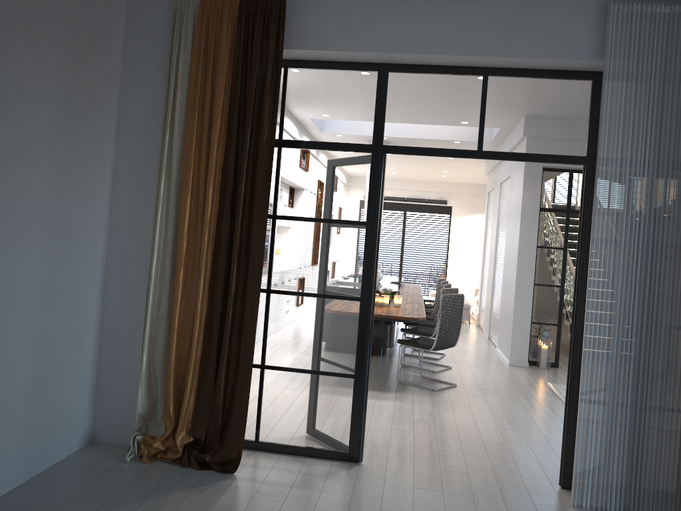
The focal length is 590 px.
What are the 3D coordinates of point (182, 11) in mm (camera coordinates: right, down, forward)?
(-1050, -1518, 3919)

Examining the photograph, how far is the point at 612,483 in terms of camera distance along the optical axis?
3.51 meters

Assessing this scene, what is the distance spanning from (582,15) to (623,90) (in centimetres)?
53

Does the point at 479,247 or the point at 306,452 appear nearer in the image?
the point at 306,452

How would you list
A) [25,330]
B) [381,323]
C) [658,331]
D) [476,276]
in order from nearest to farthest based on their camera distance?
[25,330]
[658,331]
[381,323]
[476,276]

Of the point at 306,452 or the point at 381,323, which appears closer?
the point at 306,452

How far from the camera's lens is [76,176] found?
3.57 metres

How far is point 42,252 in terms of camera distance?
3304 millimetres

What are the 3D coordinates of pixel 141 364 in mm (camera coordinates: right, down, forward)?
(-1284, 800, 3800)

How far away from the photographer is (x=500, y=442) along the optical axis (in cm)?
463

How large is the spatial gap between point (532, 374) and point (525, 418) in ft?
6.98

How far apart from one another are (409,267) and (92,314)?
13205mm

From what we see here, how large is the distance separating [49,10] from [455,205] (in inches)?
548

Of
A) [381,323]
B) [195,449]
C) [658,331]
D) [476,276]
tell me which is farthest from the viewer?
[476,276]

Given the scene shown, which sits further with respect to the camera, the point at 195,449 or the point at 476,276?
the point at 476,276

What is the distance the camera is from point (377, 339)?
7721mm

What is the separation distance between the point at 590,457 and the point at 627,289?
104cm

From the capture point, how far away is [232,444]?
11.9ft

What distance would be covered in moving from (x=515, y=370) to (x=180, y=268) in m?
5.27

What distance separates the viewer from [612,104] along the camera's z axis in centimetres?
356

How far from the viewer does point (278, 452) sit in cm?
404

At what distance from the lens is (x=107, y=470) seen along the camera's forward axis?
355 cm

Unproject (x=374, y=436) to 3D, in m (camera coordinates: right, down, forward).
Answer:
(0.26, 1.52, 4.54)
